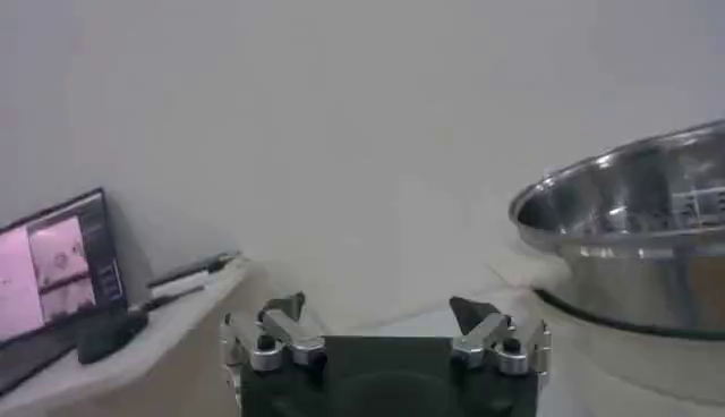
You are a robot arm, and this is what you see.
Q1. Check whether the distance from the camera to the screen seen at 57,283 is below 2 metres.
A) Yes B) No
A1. A) Yes

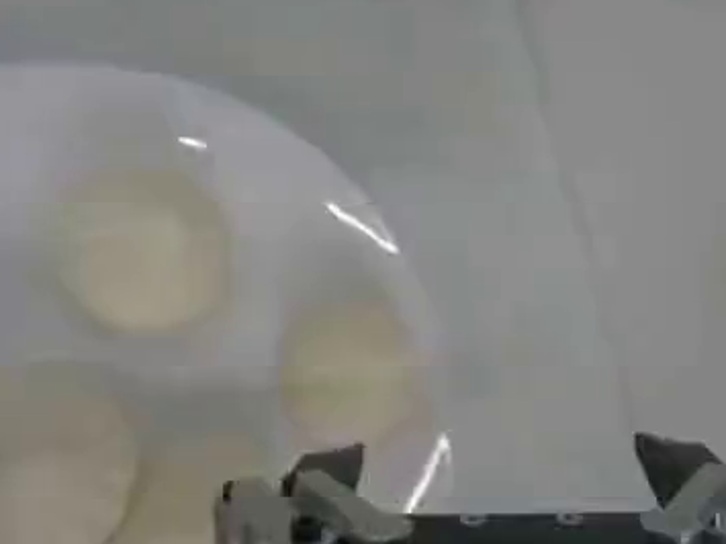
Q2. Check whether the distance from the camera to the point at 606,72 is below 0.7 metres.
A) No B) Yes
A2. B) Yes

